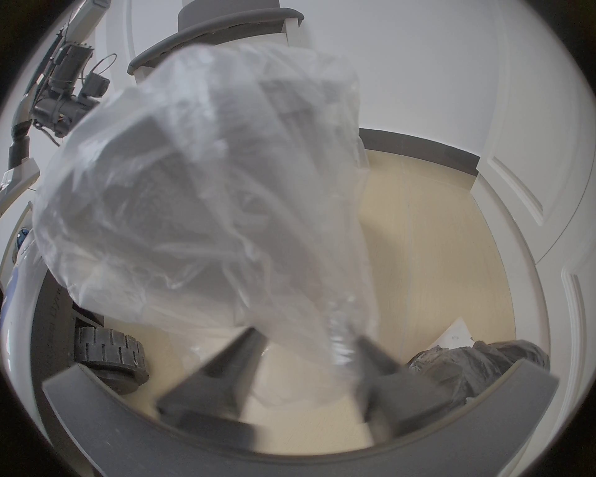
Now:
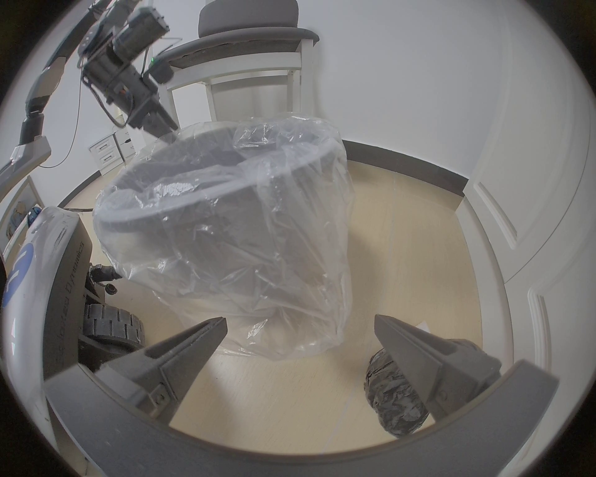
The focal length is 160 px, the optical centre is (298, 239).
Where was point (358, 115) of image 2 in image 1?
[355, 98]
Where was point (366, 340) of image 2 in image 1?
[396, 347]
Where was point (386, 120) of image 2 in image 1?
[385, 102]
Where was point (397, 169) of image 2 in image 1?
[403, 152]
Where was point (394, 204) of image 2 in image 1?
[406, 187]
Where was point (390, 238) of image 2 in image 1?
[409, 224]
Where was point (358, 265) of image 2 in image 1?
[378, 259]
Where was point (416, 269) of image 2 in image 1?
[441, 257]
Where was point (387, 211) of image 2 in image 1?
[400, 196]
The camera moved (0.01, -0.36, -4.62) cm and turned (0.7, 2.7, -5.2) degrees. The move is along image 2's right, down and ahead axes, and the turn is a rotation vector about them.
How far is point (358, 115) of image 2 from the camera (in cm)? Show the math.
Same point in image 1: (355, 98)
Lens distortion: too large to triangulate
Estimated depth ≈ 57.9 cm
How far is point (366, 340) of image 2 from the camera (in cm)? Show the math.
Same point in image 1: (396, 347)
Lens distortion: too large to triangulate
Estimated depth ≈ 21.8 cm
